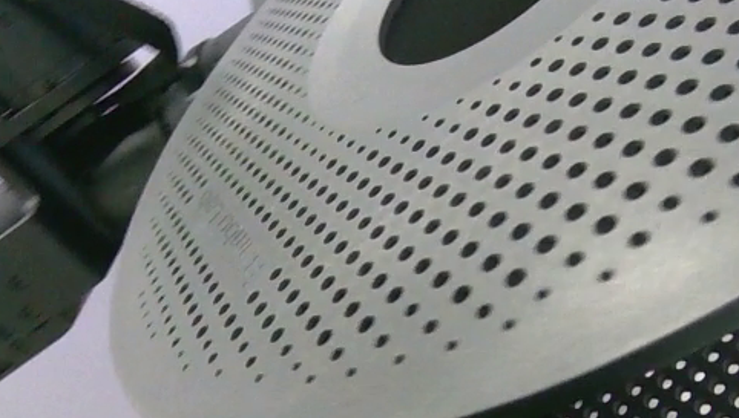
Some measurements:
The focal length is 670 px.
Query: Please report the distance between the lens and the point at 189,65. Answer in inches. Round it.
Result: Maybe 11 in.
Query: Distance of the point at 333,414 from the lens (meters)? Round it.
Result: The point at 333,414 sits about 0.08 m away.
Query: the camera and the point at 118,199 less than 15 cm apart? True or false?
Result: False
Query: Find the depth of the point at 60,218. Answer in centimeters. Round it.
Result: That's 28 cm.
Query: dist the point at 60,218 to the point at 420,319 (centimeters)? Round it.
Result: That's roughly 24 cm.
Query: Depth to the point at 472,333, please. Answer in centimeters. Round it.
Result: 7 cm, roughly.
